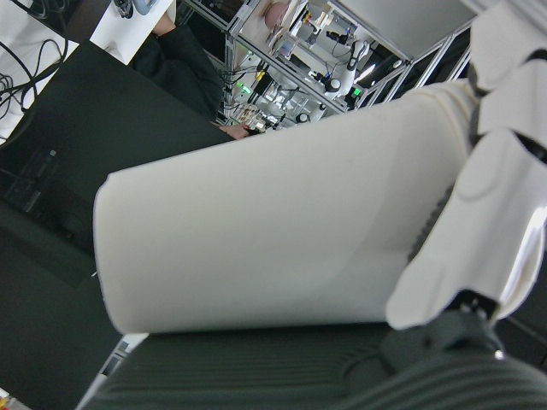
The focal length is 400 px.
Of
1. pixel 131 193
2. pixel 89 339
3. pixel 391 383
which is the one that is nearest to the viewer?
pixel 391 383

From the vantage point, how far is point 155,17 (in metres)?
1.05

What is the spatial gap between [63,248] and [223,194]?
49.8cm

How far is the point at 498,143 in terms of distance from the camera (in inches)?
3.04

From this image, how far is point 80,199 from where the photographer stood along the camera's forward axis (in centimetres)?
59.3

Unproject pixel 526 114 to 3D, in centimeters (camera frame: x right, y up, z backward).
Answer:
(4.8, 1.8, -7.5)

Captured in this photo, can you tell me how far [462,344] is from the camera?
0.07 meters

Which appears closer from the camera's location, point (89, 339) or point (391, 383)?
point (391, 383)

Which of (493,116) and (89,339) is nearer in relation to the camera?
(493,116)

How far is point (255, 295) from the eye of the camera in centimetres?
10.6

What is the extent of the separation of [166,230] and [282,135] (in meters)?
0.04

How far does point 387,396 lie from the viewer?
70 mm

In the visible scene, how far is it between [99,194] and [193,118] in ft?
1.65

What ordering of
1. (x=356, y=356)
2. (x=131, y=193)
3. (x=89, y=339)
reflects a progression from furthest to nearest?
(x=89, y=339)
(x=131, y=193)
(x=356, y=356)

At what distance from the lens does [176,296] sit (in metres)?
0.11

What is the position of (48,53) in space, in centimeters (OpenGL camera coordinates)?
(-41.7, 28.5, -72.7)

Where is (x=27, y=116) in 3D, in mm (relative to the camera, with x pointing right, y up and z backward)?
(-370, 137, -592)

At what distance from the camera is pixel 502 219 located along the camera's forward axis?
74 mm

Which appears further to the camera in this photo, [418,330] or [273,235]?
[273,235]

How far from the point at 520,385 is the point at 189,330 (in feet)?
0.28

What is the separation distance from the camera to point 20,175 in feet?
1.95

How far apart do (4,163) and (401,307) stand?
67.8cm
